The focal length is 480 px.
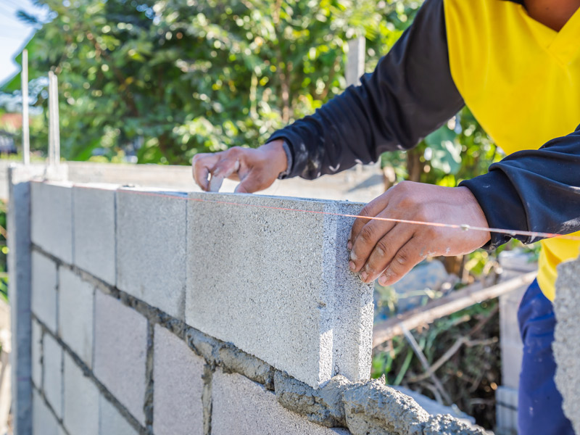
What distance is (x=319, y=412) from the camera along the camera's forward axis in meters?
1.00

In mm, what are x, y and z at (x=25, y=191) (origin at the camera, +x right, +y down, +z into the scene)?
(-1844, -180, 3355)

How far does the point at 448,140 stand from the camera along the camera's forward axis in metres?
5.02

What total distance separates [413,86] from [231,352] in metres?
1.17

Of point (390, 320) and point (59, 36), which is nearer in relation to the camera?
point (390, 320)

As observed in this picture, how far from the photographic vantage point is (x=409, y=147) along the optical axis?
1.96 m

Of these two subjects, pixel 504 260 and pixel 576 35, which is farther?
pixel 504 260

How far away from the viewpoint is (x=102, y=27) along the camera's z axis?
5320 mm

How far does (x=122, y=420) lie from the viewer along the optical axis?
1.97 metres

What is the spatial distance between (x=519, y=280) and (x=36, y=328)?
3638 millimetres

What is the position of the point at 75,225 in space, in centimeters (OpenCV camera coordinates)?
(-111, 4, 249)

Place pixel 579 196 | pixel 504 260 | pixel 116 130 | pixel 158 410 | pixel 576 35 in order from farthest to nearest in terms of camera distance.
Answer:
pixel 116 130 → pixel 504 260 → pixel 158 410 → pixel 576 35 → pixel 579 196

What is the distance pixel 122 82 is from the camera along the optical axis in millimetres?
5773

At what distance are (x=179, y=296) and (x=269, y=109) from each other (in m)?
4.00

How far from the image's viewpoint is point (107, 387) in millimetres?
2104

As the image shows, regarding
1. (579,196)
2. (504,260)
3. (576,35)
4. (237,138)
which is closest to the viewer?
(579,196)

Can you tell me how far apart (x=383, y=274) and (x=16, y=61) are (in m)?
8.46

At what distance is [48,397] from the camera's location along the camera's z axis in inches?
119

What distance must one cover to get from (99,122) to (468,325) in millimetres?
4745

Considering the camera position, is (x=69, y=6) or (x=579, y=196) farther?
(x=69, y=6)

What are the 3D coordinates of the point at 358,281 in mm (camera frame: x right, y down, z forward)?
(147, 137, 1029)

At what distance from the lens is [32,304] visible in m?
3.38

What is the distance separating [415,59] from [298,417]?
131cm
